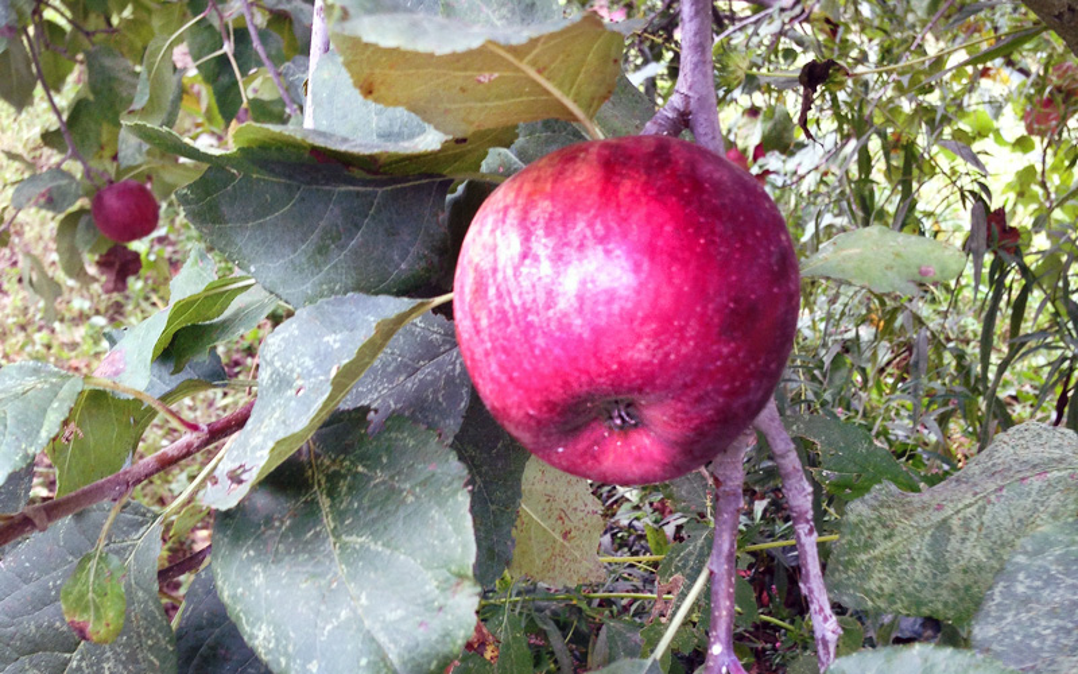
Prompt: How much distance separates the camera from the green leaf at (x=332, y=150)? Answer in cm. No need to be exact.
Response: 25 cm.

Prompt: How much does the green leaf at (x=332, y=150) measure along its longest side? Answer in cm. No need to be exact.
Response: 10 cm.

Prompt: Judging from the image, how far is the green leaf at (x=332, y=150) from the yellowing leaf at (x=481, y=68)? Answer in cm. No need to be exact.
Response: 5 cm.

